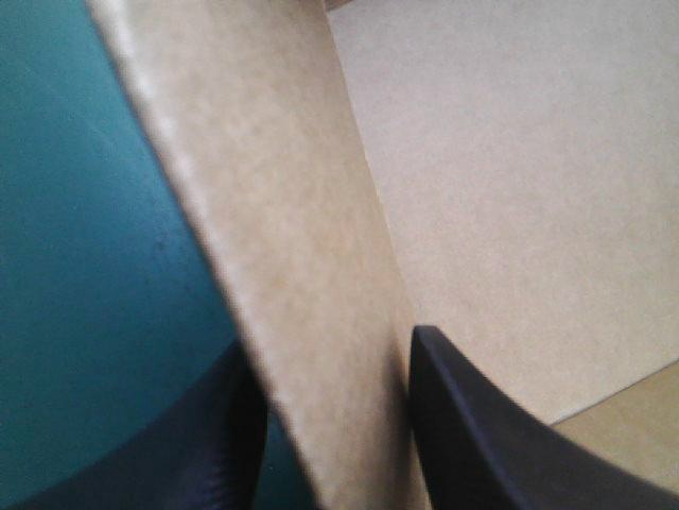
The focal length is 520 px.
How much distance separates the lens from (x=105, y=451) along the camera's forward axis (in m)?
0.268

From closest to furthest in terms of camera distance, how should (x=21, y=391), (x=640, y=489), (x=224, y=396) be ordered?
(x=640, y=489)
(x=224, y=396)
(x=21, y=391)

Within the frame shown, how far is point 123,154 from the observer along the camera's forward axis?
27.3 centimetres

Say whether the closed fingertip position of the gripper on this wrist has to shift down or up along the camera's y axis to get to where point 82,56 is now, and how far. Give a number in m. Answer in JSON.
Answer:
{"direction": "up", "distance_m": 0.119}

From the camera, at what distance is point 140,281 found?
273 mm

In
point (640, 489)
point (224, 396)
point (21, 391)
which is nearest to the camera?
point (640, 489)

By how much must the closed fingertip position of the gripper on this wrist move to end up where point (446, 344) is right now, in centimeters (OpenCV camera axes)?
(2.1, -0.8, -1.3)

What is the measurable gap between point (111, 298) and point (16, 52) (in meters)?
0.131

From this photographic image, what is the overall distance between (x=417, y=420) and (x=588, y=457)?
0.045 metres

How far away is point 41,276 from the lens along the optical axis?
0.866ft

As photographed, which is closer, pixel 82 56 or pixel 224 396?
pixel 224 396

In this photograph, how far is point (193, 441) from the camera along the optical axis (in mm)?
74

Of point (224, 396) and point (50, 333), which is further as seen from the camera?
point (50, 333)

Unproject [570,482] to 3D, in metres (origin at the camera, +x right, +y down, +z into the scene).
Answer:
(0.028, 0.030, 0.062)

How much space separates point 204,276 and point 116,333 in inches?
2.03

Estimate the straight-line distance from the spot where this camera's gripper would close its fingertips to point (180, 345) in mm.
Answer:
178

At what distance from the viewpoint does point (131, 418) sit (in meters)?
0.270

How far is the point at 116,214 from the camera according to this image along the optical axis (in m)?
0.271

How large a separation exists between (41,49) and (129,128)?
0.056 metres

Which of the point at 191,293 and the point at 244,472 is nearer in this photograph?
the point at 244,472

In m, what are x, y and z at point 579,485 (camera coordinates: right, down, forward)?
(0.028, 0.030, 0.062)

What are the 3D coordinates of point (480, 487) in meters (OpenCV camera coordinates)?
(0.019, 0.034, 0.070)

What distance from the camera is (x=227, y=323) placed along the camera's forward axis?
280 millimetres

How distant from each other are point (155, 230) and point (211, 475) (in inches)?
8.66

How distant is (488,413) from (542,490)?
0.79 inches

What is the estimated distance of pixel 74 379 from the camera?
0.873 ft

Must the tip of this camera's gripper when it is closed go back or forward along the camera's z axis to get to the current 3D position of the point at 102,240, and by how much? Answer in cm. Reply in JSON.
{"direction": "forward", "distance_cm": 15.0}
